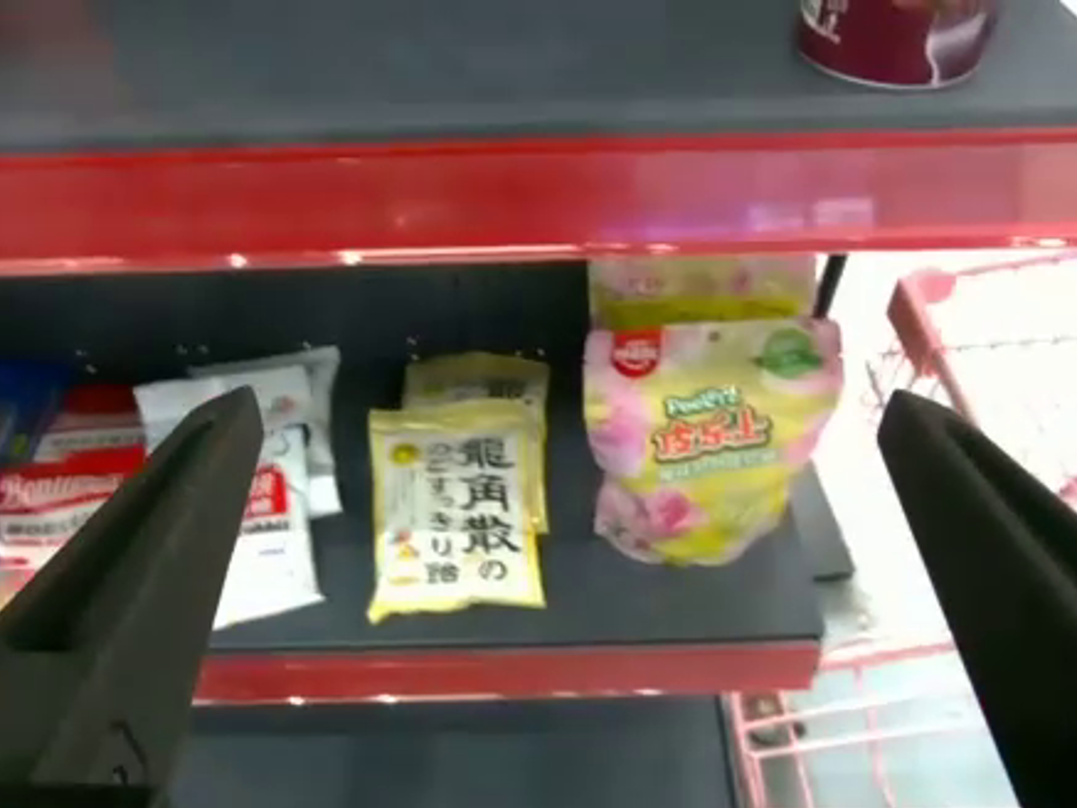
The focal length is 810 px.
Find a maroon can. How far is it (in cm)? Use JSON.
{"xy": [905, 45], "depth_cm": 31.4}
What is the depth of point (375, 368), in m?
0.79
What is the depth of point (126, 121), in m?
0.30
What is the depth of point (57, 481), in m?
0.67
